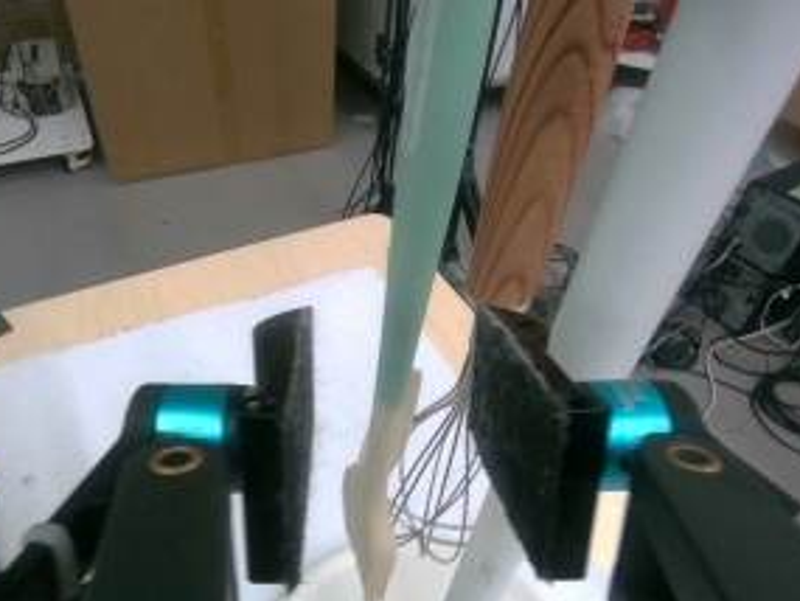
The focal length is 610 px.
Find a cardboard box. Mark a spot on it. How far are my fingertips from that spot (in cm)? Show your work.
Where the fingertips would meet: at (380, 370), depth: about 11.2 cm
Cardboard box: at (203, 74), depth: about 174.6 cm
Forward = object depth - fingertip depth = 174.6 - 11.2 = 163.4 cm
Right of the fingertips: about -37.8 cm
Down from the fingertips: about -75.5 cm
Straight-line distance = sqrt(forward^2 + right^2 + down^2) = sqrt(163.4^2 + (-37.8)^2 + (-75.5)^2) = 183.9 cm
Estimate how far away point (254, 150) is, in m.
1.97
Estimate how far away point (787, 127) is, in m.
2.13
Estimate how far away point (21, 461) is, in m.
0.48
